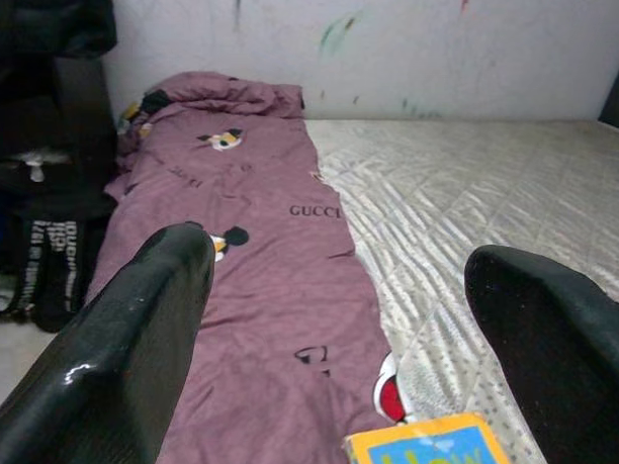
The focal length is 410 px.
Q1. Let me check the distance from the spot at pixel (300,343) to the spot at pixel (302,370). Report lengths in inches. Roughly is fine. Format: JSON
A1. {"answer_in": 4}

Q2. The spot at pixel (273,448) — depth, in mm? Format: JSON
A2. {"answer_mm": 354}

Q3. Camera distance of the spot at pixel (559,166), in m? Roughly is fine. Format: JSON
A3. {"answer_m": 1.16}

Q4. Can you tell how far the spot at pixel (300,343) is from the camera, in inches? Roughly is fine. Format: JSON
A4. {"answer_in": 21}

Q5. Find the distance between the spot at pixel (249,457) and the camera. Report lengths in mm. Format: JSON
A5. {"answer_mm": 348}

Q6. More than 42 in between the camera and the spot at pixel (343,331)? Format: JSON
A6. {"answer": false}

